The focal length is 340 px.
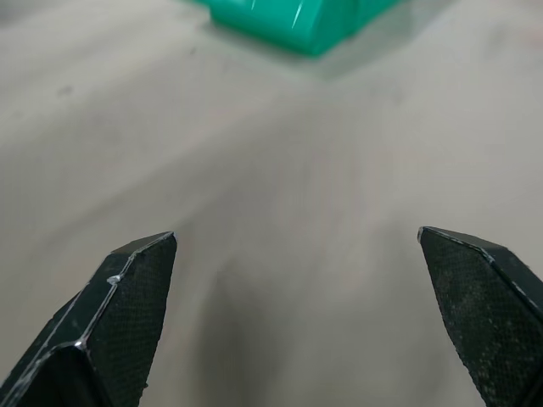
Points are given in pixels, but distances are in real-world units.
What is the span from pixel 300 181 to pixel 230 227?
0.121 ft

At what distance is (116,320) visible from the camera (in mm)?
64

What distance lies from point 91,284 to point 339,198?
94 millimetres

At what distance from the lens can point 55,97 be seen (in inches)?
7.14

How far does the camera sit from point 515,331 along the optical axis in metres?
0.06

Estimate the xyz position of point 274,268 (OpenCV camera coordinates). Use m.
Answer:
(0.003, 0.023, 0.116)

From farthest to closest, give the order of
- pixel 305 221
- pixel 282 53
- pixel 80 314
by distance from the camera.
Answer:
pixel 282 53 > pixel 305 221 > pixel 80 314

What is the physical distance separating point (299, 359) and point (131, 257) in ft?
0.18

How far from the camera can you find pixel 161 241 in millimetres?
90

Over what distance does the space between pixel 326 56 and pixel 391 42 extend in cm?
4.2

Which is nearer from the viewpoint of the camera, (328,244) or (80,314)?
(80,314)

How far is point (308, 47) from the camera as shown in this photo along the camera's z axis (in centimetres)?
18.0

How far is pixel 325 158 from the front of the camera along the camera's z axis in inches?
5.90

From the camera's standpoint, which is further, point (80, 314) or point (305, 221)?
point (305, 221)

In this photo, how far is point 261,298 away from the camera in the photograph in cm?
10.9

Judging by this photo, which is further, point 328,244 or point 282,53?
point 282,53

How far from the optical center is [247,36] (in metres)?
0.21

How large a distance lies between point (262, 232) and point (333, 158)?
1.99 inches

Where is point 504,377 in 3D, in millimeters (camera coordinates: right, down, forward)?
(46, 34, 64)

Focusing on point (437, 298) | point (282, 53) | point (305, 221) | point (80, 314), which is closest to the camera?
point (80, 314)

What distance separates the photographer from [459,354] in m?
0.08

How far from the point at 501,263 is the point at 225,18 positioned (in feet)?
0.63

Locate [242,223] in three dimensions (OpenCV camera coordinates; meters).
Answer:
(-0.009, 0.008, 0.128)
